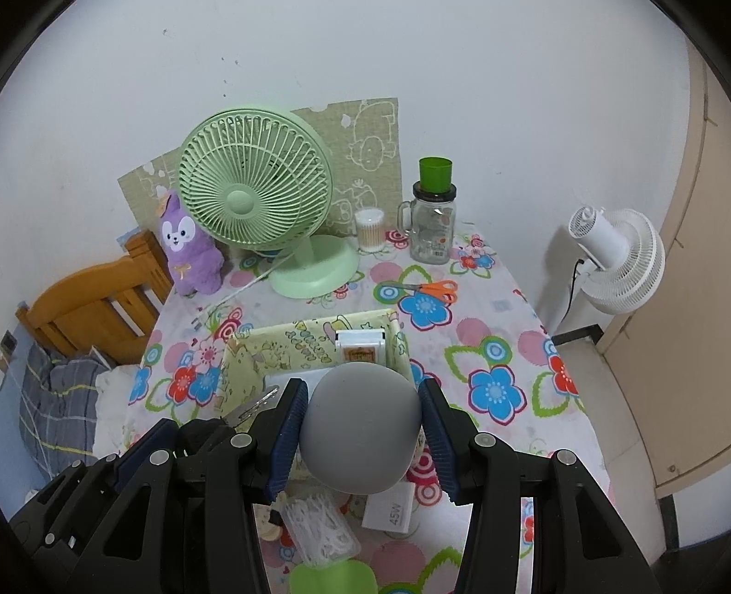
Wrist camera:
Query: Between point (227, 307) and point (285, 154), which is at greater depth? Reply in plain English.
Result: The farther one is point (227, 307).
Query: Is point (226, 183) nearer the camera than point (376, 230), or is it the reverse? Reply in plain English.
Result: Point (226, 183), it seems.
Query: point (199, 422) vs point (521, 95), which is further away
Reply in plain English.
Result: Point (521, 95) lies farther out.
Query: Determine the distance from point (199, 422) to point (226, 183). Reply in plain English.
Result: That's roughly 26.6 cm.
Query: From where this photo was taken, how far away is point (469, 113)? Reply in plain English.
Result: Depth: 44.2 cm.
